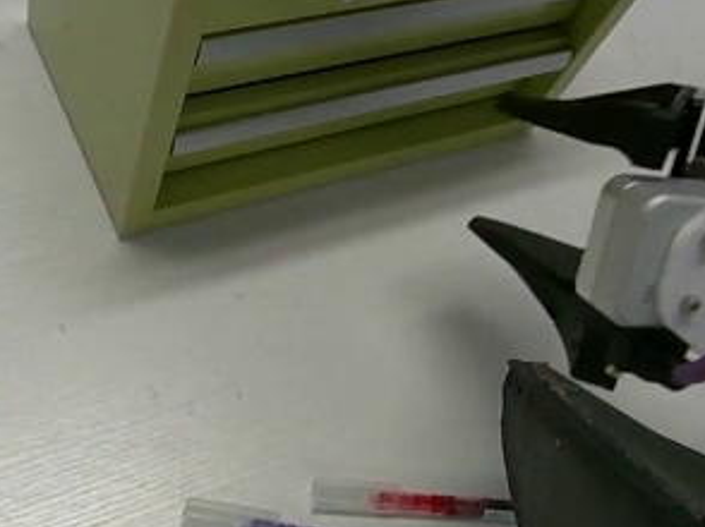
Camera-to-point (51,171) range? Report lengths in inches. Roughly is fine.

roughly 19 in

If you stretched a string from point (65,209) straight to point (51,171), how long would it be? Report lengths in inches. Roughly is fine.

roughly 1 in

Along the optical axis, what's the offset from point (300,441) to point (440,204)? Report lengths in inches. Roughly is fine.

roughly 4 in

